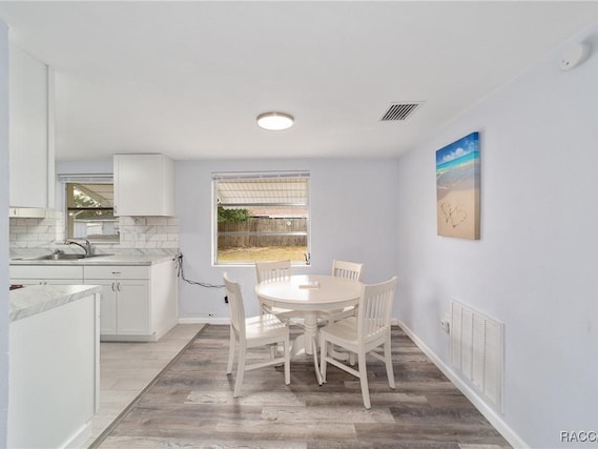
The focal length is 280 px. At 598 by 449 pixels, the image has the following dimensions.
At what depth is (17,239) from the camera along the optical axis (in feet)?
12.4

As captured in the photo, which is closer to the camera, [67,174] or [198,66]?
[198,66]

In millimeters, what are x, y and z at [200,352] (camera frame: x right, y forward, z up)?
(-1031, 2953, -1344)

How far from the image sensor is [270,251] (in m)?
4.08

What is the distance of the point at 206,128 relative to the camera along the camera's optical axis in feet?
8.48

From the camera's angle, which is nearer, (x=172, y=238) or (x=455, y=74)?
(x=455, y=74)

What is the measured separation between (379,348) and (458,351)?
0.91 m

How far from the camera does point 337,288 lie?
2.61 meters

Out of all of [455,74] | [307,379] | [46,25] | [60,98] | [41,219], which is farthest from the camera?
[41,219]

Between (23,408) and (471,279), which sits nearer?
(23,408)

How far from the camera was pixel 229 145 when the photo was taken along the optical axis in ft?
10.3

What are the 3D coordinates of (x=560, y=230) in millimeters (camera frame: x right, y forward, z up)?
(1313, 1396, -33)

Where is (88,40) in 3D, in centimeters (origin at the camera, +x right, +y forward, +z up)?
(-101, 136, 88)

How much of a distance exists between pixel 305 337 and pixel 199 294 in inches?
73.7

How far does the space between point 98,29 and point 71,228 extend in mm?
3716

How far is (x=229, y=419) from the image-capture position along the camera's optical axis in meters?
1.95

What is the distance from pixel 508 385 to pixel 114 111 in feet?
11.0

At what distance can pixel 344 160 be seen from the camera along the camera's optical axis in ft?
12.5

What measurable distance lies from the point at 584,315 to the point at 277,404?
1.92 m

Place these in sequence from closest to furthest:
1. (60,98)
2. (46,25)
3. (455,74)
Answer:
(46,25) < (455,74) < (60,98)

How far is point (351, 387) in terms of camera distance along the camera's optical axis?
2.31m

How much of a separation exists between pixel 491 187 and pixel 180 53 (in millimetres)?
2074

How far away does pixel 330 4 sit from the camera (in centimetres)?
113
